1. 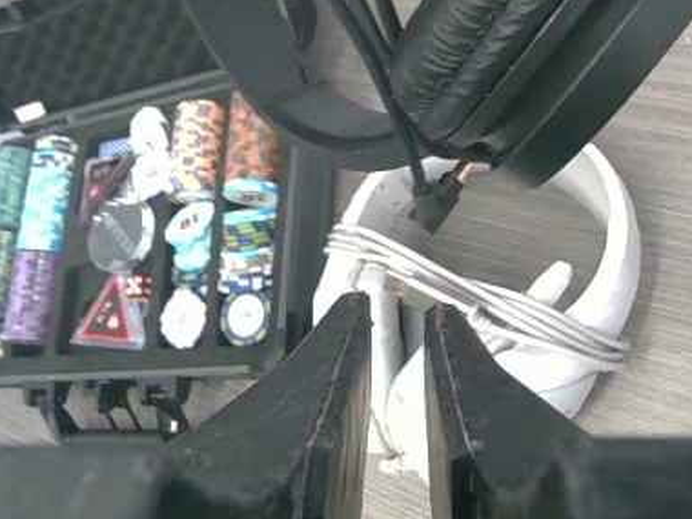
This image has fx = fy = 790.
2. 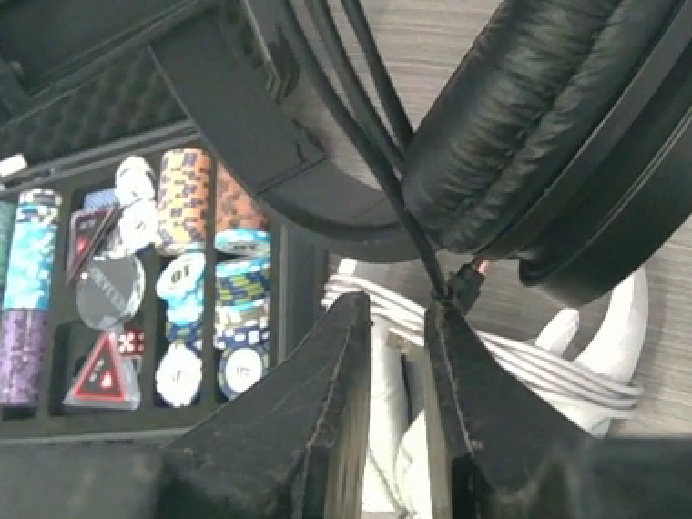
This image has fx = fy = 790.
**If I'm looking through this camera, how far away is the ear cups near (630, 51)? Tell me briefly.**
Roughly 0.087 metres from the viewpoint.

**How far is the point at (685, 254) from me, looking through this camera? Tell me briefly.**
Estimated at 0.417 metres.

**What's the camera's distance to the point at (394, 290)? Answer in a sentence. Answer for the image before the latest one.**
The camera is 0.388 metres from the point at (394, 290).

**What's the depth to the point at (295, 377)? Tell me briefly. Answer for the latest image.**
Maybe 0.104 metres.

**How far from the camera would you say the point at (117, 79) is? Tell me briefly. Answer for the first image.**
Roughly 0.639 metres from the viewpoint.

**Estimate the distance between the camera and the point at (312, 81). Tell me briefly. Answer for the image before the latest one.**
0.232 metres or so.

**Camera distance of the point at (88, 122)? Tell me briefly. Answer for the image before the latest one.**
0.648 metres, roughly.

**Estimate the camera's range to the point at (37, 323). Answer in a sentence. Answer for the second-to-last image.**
It's 0.614 metres away.

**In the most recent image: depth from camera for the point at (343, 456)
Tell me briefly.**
Somewhere near 0.103 metres.

